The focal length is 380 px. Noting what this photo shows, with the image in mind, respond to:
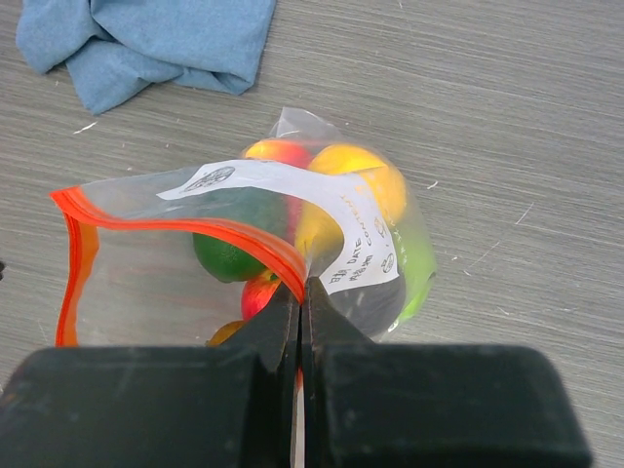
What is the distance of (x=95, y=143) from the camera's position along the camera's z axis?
1.210 feet

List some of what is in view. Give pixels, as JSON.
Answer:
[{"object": "zipper", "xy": [175, 225]}]

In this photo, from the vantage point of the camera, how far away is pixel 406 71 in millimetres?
378

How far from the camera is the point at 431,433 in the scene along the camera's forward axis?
3.0 cm

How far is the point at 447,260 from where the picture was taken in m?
0.359

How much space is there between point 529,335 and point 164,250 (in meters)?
0.348

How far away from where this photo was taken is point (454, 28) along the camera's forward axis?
383 mm

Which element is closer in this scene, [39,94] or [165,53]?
[165,53]

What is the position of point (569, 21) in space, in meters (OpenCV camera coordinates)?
(0.267, -0.220, 0.384)

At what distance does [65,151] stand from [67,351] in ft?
1.331

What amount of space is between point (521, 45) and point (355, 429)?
1.512 ft

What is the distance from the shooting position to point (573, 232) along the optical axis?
362mm

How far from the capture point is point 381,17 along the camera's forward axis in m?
0.384

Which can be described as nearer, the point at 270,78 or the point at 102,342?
the point at 102,342

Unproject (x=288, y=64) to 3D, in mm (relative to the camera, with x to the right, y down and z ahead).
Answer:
(-19, -172, 378)

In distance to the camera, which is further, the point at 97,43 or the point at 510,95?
the point at 510,95

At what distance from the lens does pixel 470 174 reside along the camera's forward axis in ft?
1.206

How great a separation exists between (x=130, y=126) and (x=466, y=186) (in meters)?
0.331
